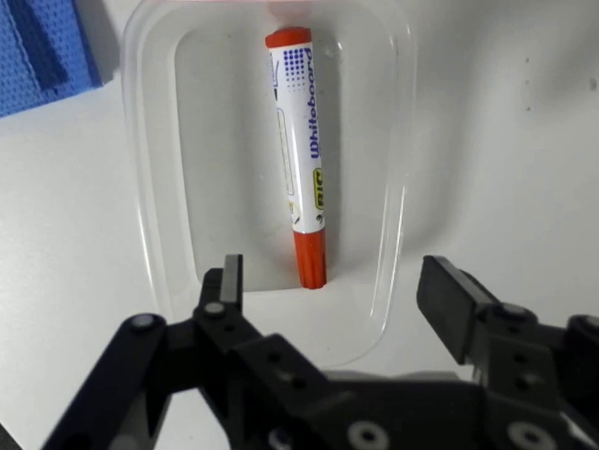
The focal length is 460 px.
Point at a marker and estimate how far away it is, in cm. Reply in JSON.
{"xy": [288, 42], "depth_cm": 20.9}
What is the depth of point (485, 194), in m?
0.258
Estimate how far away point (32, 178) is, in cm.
23.6
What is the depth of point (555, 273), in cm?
28.1
